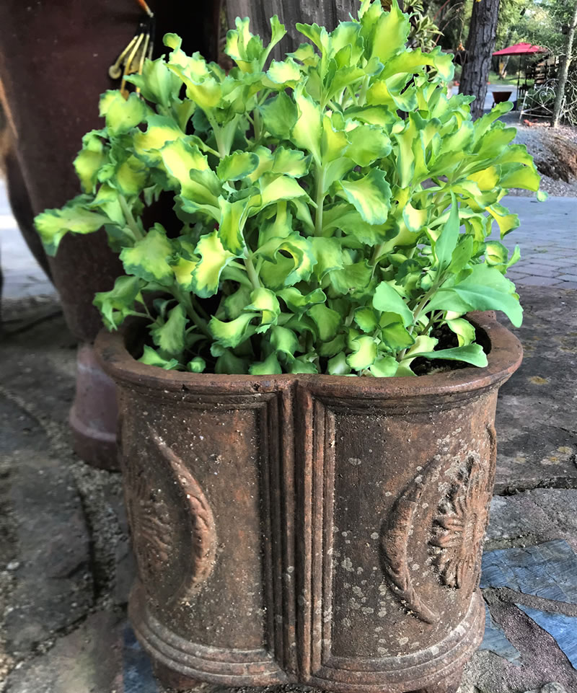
The camera is separated from the raised leaf relief on planter at (x=399, y=548) by 31 in.
The range from the camera to the planter rim is 29 in.
Taking depth into account, the planter base at (x=94, y=413) and the vertical molding on planter at (x=278, y=523) are 22 in apart.
Seen from the camera, the planter base at (x=94, y=413) lies further off than the vertical molding on planter at (x=278, y=523) by about 20 in.
Point (x=115, y=115) has a depth from the camera of 31 in.
Relative to the camera, point (x=408, y=566) sits at a depth of 31 in.
